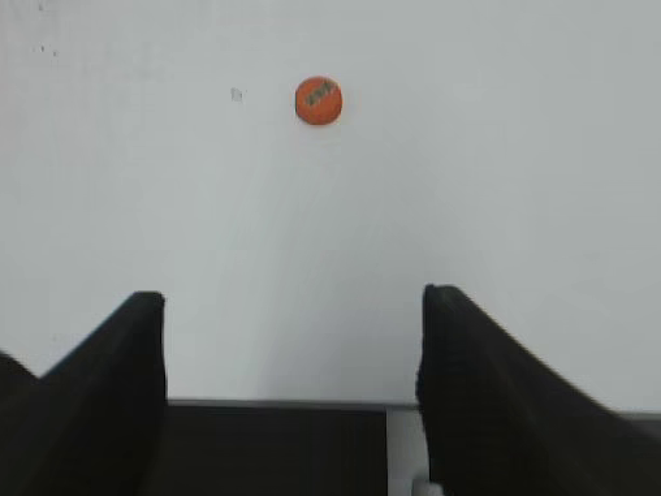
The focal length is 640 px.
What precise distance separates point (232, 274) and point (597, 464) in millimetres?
287

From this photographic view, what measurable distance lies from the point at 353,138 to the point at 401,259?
82 millimetres

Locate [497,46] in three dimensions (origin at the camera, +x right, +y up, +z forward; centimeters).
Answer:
(10.8, 13.1, 41.3)

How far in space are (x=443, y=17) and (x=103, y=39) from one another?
22.4 cm

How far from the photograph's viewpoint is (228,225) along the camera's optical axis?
35.6cm

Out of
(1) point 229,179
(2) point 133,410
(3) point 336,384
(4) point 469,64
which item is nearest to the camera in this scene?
(2) point 133,410

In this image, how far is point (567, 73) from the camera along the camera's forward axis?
16.02 inches

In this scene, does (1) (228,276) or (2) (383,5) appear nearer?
(1) (228,276)

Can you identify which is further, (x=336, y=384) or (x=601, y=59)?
(x=601, y=59)

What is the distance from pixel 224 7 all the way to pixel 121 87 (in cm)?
9.0

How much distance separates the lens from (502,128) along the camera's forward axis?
15.32 inches

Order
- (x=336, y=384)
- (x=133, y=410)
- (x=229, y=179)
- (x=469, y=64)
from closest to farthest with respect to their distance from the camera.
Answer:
(x=133, y=410)
(x=336, y=384)
(x=229, y=179)
(x=469, y=64)

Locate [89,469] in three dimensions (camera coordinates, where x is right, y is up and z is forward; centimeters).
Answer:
(-2.9, -2.7, 7.9)

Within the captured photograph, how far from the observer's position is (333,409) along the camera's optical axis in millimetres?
324

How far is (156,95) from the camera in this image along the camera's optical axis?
389 millimetres

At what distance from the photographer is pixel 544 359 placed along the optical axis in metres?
0.336

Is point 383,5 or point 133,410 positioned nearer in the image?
point 133,410

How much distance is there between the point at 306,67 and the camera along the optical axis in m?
0.402

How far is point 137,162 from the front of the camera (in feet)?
1.215

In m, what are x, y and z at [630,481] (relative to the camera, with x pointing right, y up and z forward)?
(0.030, -0.023, 0.068)

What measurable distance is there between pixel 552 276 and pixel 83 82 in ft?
0.988

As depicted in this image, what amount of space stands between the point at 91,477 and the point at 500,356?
0.188 ft

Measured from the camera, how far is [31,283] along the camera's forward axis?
33.8cm
